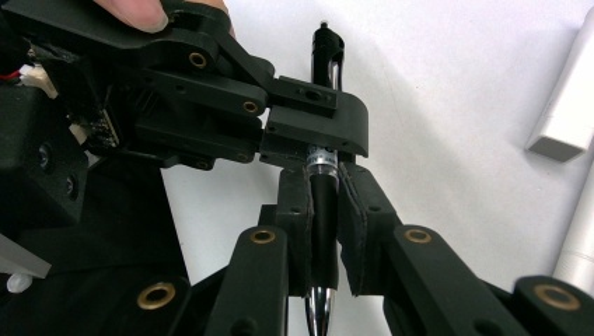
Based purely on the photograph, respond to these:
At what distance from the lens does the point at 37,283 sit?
196mm

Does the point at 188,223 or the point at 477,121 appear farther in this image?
the point at 188,223

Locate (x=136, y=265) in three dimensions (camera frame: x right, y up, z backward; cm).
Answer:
(-11.9, -7.3, -22.7)

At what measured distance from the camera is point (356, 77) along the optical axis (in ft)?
0.68

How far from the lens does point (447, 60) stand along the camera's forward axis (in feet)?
0.63

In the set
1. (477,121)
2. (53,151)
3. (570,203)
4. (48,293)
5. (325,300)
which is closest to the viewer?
(325,300)

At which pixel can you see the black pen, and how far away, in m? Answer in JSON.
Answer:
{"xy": [322, 203], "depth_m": 0.093}

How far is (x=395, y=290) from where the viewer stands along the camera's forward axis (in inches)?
2.62

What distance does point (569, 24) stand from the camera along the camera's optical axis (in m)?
0.18

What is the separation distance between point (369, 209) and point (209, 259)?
0.14m

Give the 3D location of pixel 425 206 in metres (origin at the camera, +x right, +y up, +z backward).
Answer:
(0.071, -0.021, -0.166)

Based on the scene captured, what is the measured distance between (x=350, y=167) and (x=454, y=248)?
0.09 m

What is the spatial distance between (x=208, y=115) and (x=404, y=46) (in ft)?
0.49

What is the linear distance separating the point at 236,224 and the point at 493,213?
0.14 meters

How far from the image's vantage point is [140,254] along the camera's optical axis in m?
0.23

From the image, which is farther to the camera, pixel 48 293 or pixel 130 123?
pixel 48 293

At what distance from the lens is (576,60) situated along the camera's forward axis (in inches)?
6.09

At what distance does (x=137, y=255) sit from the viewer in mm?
230
